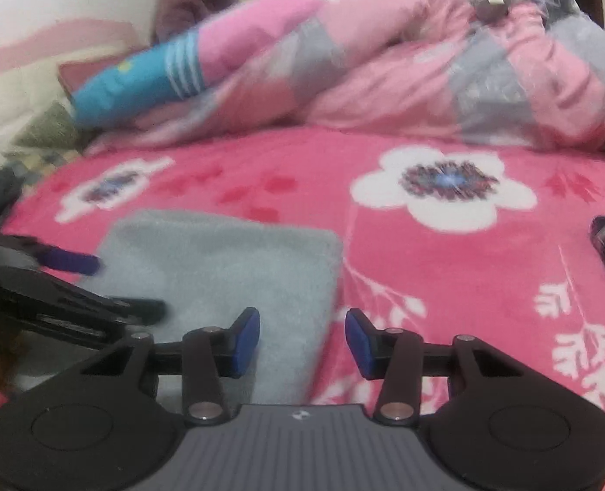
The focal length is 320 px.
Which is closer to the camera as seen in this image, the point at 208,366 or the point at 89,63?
the point at 208,366

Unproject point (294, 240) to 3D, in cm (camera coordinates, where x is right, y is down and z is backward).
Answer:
(-0.5, -0.3, -22.8)

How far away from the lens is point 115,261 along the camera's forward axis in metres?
0.248

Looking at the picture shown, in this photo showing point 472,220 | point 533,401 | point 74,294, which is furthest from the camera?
point 472,220

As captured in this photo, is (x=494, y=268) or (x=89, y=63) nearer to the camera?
(x=494, y=268)

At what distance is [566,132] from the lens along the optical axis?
400 mm

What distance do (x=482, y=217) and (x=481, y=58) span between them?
15.43 inches

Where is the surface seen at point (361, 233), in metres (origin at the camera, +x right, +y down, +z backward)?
(0.058, -0.011, -0.318)

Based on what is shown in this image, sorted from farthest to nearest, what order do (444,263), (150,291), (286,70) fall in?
(286,70), (444,263), (150,291)

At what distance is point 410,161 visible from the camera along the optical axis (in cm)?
45.2

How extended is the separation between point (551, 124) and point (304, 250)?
0.506 metres

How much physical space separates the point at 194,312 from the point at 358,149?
0.405 metres

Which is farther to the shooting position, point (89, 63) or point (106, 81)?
point (89, 63)

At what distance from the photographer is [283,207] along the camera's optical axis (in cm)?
38.9

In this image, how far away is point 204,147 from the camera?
634mm

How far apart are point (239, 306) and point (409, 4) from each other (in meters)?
0.767

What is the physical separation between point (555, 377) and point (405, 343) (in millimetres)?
151

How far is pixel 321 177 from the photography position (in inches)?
17.64

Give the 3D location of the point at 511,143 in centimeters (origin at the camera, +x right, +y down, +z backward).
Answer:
(35.6, -17.2, -44.6)

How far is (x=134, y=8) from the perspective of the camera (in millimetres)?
1273

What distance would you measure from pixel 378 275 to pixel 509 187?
0.818ft

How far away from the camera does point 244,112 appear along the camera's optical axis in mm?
635

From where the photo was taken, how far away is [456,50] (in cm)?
52.9
